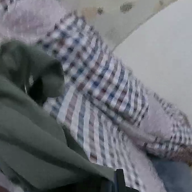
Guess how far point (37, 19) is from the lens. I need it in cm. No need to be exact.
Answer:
Point (37, 19) appears at a camera distance of 65cm.
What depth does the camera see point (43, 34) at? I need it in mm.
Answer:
Point (43, 34) is at a depth of 671mm.
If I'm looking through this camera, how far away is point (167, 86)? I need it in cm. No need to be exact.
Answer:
The distance between the lens and point (167, 86) is 138cm.
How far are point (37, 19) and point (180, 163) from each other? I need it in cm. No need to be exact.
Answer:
Point (180, 163) lies at a distance from point (37, 19) of about 123cm.
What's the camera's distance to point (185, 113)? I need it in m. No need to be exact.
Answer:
The camera is separated from point (185, 113) by 1.48m.
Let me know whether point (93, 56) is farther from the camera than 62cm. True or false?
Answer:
true
